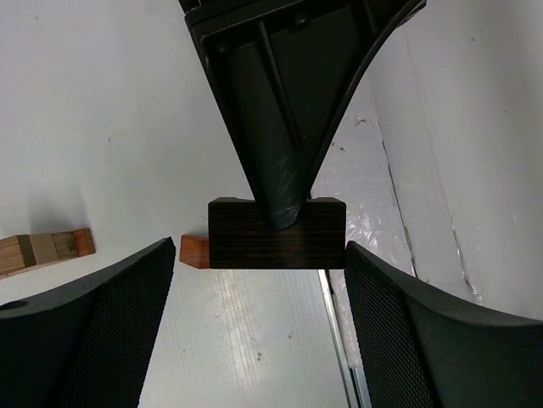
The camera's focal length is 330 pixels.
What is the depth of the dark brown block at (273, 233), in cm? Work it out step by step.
Physical size ≈ 5.9 cm
Edge pixels: (209, 233), (344, 233)
Size in pixels = 344 − 209 = 135 px
Depth = focal length × physical size ÷ size in pixels = 330 × 5.9 ÷ 135 = 14.4 cm
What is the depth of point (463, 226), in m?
0.367
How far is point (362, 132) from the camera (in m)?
0.356
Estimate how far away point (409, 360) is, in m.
0.077
